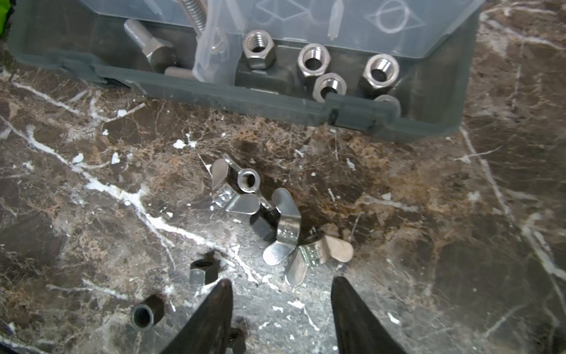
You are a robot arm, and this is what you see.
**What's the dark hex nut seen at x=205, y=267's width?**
About 0.8 inches.

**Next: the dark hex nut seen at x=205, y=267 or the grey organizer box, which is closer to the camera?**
The dark hex nut.

